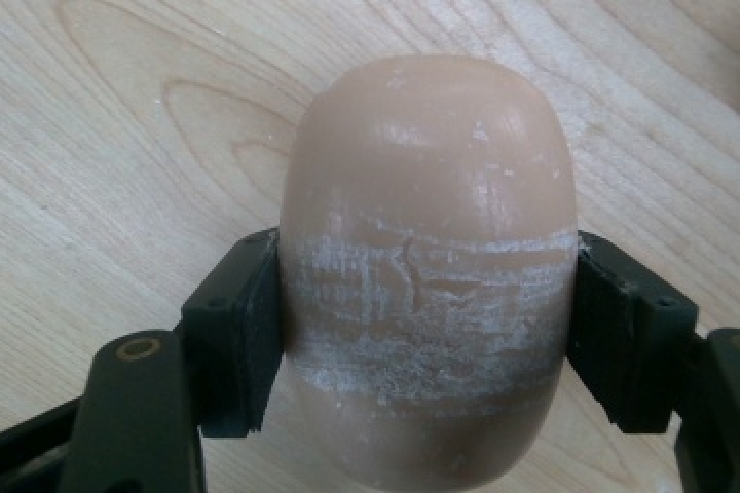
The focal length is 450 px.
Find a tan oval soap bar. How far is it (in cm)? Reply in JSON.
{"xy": [426, 237], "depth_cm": 7.1}
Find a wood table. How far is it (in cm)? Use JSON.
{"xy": [83, 155], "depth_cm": 11.5}
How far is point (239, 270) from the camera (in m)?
0.078
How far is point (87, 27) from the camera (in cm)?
10.7
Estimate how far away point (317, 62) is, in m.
0.109
